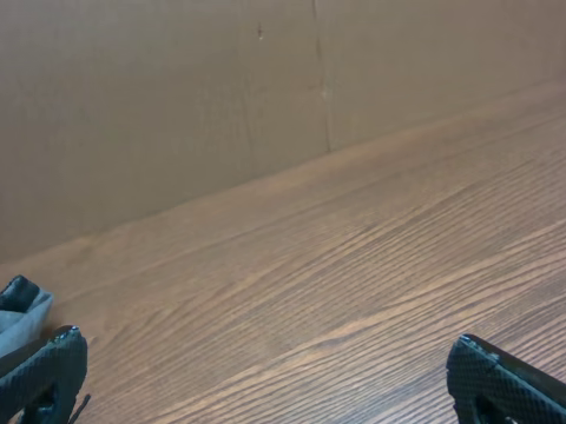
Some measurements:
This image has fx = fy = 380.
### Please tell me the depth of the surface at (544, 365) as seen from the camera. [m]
0.273

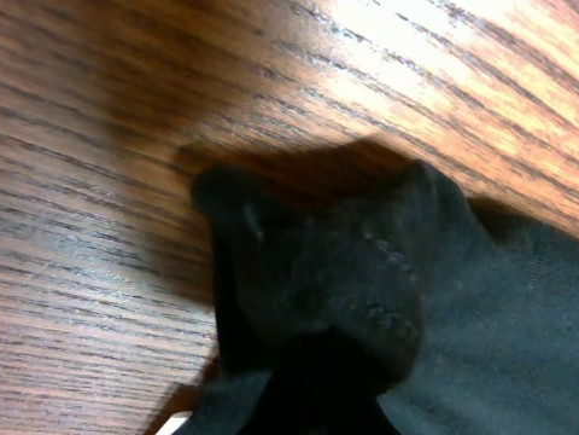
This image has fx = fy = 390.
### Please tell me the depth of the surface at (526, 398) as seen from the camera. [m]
0.121

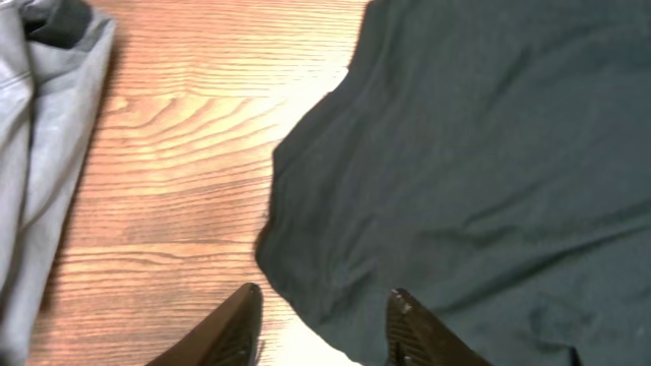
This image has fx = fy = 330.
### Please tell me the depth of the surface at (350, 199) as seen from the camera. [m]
0.298

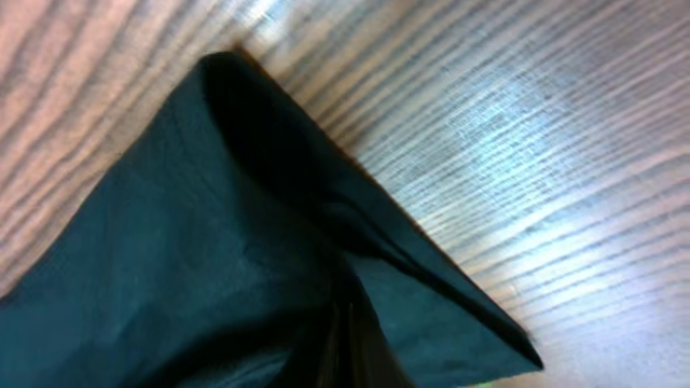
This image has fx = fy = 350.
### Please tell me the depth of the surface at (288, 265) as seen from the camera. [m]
0.151

